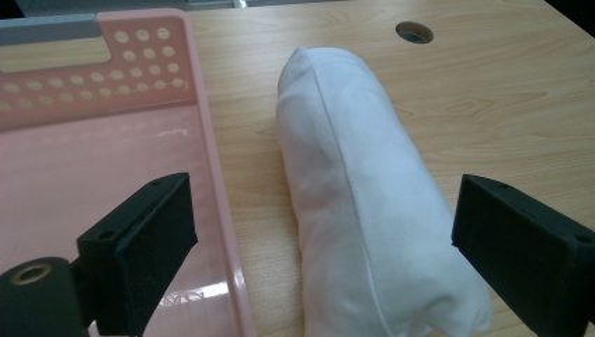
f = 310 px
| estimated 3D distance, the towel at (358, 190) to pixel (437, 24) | 36.6 centimeters. |
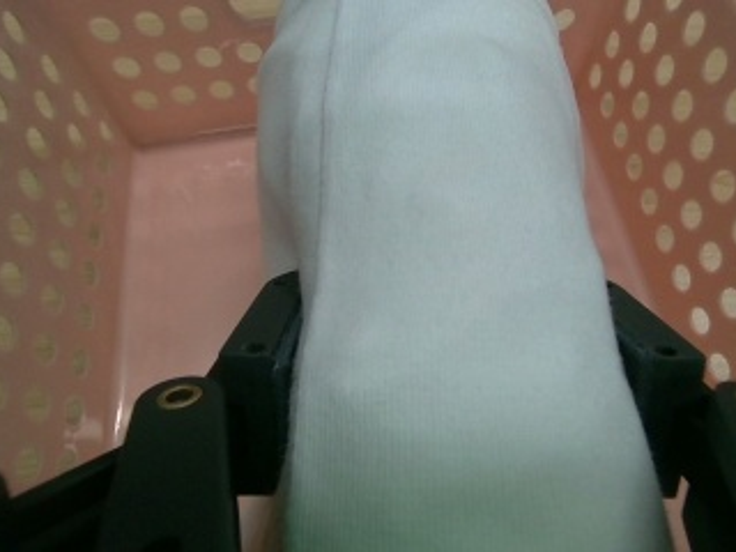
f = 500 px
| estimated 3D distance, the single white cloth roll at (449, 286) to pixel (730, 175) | 11.8 centimeters. |
